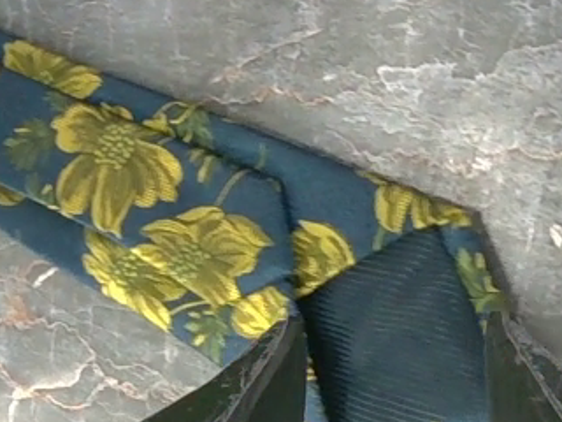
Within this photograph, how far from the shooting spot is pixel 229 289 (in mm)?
199

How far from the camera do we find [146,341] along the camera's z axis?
0.235 metres

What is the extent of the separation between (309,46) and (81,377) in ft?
0.420

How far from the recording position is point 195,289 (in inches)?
8.06

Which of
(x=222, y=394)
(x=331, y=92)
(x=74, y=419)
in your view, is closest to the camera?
(x=222, y=394)

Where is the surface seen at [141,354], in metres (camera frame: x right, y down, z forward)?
(-0.041, 0.043, 0.236)

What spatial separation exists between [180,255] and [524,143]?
0.309 ft

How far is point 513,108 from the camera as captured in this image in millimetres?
171

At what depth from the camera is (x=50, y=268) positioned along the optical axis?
0.841ft

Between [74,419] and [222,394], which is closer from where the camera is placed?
[222,394]

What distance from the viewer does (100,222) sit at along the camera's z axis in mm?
222

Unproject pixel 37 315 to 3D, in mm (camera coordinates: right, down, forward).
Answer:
(-77, 34, 260)

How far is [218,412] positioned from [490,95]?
0.358 feet

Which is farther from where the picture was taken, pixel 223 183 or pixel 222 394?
pixel 223 183

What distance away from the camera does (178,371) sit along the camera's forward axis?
0.229 metres

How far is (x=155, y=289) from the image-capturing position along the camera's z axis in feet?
0.700

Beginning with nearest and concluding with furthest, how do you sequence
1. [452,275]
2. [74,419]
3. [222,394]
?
1. [222,394]
2. [452,275]
3. [74,419]

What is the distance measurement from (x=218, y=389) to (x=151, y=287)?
111mm

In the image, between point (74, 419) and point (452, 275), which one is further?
point (74, 419)

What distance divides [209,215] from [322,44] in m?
0.053

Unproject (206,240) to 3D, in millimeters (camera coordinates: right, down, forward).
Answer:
(-19, 8, 204)

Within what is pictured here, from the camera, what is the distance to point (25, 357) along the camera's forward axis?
0.866 ft

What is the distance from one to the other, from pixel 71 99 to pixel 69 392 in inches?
3.66
